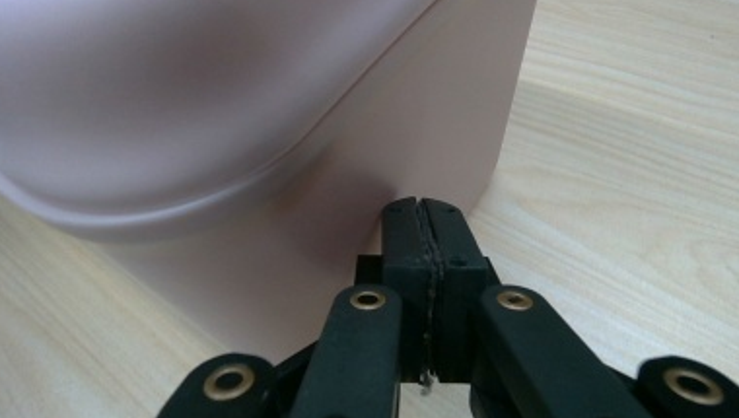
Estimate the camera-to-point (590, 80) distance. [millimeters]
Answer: Approximately 249 mm
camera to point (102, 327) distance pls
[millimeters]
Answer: Approximately 183 mm
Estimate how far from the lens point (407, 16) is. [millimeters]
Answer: Approximately 74 mm
